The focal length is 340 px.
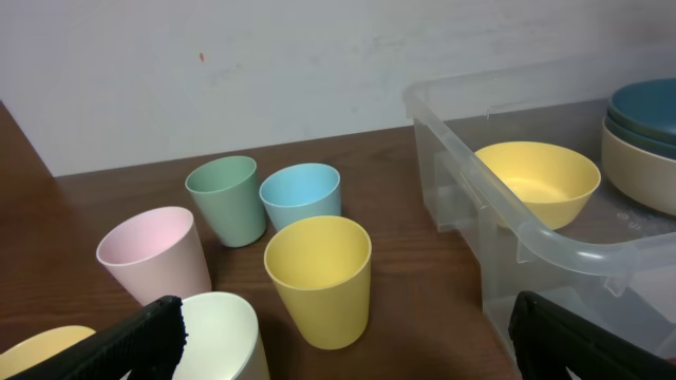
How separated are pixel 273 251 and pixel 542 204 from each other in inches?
8.96

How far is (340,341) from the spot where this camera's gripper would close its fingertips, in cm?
18.4

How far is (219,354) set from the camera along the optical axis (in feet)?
0.760

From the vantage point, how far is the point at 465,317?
27.4 centimetres

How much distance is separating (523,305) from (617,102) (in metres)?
0.376

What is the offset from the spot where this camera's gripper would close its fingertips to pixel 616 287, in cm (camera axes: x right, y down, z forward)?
(12.4, 0.9, 5.6)

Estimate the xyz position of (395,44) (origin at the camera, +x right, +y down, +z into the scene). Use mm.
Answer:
(84, -223, 522)

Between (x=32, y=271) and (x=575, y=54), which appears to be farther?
(x=575, y=54)

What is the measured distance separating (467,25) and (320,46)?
222mm

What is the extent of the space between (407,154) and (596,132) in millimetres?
233

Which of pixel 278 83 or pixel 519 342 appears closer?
pixel 519 342

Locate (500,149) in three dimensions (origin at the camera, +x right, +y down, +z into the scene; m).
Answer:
(0.178, -0.047, 0.382)

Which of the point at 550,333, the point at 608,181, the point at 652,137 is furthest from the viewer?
the point at 608,181

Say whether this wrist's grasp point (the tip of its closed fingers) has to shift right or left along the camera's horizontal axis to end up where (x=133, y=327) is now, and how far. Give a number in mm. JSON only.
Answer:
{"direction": "left", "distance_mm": 45}

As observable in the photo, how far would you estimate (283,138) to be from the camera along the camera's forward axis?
0.603 metres

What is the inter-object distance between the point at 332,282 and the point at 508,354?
221 millimetres

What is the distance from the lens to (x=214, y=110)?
57.2 centimetres

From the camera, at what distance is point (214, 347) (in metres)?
0.231

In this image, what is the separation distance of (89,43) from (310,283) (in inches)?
20.36

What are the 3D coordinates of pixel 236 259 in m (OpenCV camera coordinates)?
(-0.114, 0.074, 0.374)

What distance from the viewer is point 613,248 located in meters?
0.144

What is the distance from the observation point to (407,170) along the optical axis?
18.86 inches

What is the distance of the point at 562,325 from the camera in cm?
6.8

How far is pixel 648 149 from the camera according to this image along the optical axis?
29.4cm

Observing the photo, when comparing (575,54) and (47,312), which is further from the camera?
(575,54)

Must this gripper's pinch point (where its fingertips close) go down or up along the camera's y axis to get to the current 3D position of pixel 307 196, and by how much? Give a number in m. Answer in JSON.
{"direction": "up", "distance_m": 0.028}

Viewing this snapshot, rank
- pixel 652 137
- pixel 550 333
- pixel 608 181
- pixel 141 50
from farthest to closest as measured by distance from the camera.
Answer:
pixel 141 50, pixel 608 181, pixel 652 137, pixel 550 333
